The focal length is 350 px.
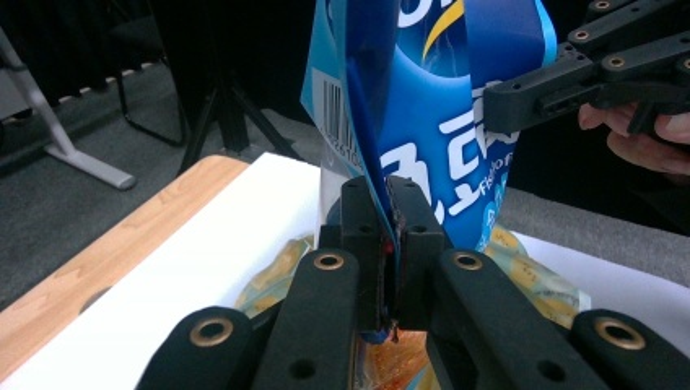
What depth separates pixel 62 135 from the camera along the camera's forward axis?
4.663 feet

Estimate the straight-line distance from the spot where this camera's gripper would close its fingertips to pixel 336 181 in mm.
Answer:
30

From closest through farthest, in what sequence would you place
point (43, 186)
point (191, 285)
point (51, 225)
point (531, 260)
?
point (531, 260), point (191, 285), point (51, 225), point (43, 186)

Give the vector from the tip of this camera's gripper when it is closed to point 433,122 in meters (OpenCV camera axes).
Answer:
(0.026, -0.036, 0.027)

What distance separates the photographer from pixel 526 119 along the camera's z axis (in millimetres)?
151

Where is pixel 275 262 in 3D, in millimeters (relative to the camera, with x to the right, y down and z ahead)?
(-59, 57, 302)

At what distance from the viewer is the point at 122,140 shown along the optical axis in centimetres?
160.8

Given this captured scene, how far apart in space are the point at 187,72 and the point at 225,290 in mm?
1197

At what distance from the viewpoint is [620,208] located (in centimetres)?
111.9

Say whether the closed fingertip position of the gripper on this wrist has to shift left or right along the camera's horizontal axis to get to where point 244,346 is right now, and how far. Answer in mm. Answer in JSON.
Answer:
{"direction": "left", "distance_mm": 25}

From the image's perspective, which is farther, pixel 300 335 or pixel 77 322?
pixel 77 322

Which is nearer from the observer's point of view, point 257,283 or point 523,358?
point 523,358

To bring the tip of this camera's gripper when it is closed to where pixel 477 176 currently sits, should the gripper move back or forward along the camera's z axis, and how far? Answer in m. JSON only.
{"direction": "forward", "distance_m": 0.046}

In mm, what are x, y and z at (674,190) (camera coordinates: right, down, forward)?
(177, -2, 188)

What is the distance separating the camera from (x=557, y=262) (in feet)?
1.189

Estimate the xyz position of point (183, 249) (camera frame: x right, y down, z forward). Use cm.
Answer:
(-16.9, 5.7, 36.8)

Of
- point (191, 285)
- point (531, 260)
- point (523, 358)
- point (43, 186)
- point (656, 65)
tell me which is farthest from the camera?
point (43, 186)

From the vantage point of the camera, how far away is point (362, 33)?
0.245 ft

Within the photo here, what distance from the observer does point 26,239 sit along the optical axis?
3.841 feet

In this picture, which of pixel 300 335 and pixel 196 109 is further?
pixel 196 109

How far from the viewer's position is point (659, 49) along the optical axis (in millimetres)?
132

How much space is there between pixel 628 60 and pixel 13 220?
1.687m

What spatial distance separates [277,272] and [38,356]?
20.2 centimetres

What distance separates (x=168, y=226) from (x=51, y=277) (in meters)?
0.119

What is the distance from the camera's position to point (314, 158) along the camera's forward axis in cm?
153.8

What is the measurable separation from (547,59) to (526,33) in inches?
0.55

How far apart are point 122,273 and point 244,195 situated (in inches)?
5.96
